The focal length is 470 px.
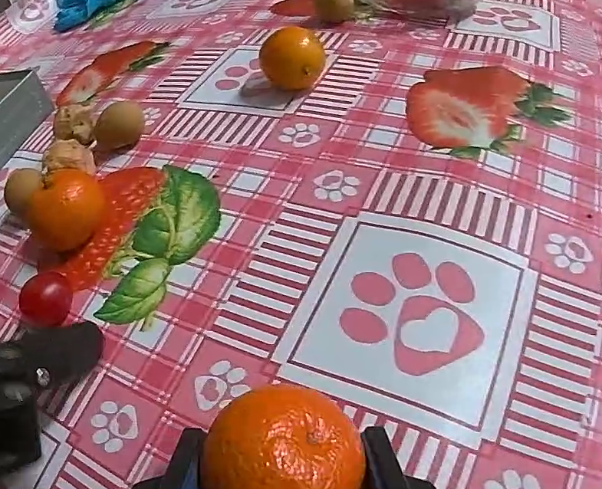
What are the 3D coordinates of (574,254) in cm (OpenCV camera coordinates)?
(10.2, 0.0, 15.6)

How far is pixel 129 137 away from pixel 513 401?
8.34 inches

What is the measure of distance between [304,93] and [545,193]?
130 millimetres

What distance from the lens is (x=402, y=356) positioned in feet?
0.46

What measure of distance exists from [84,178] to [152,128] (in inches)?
2.65

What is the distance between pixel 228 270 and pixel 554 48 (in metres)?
0.24

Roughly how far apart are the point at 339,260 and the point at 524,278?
0.218ft

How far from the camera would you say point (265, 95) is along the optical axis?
246 millimetres

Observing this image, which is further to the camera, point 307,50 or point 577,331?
point 307,50

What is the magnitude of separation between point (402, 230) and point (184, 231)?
8.7 centimetres

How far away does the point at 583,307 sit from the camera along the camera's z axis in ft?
0.47

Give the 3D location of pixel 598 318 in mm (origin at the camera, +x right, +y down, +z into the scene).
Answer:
(103, 21, 138)

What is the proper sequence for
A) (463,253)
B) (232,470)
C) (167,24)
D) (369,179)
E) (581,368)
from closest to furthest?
(232,470)
(581,368)
(463,253)
(369,179)
(167,24)

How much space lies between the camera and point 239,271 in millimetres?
173

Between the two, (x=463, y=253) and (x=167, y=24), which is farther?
(x=167, y=24)

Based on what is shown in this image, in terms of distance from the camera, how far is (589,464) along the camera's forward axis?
0.358ft

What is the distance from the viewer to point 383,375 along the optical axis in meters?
0.14

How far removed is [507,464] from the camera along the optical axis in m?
0.12

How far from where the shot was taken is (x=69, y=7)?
1.503 feet

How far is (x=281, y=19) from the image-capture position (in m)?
0.31

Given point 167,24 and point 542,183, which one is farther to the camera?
point 167,24

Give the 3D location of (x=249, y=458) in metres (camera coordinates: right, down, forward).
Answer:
(-0.011, 0.044, 0.090)

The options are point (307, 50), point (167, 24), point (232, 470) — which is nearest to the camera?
point (232, 470)
